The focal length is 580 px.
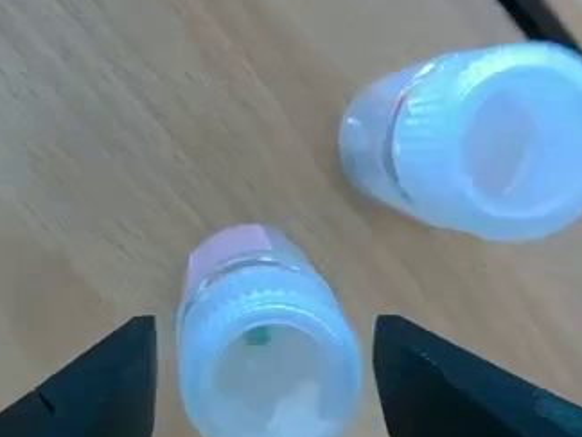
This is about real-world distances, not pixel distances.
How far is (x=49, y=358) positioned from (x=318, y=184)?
0.088 metres

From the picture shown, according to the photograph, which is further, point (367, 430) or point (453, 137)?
point (367, 430)

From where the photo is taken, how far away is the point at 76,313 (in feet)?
0.503

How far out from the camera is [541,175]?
0.101 meters

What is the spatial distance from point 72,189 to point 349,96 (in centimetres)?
7.6

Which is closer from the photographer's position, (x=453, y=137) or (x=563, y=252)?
(x=453, y=137)

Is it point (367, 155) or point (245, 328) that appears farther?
point (367, 155)

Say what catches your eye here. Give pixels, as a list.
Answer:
- clear white-capped bottle [264, 369]

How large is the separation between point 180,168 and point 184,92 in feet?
0.063

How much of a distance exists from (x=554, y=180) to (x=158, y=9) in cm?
10.0

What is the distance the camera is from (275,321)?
0.317 ft

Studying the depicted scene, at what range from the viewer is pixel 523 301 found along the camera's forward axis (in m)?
0.170

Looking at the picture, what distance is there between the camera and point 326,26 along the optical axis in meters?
0.154

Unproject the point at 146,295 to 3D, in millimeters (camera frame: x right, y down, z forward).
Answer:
(-39, 21, 155)

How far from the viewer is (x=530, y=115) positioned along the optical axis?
0.326ft

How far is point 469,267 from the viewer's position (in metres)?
0.167

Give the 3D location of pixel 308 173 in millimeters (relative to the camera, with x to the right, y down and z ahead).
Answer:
(4, -12, 157)

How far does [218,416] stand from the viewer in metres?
0.099
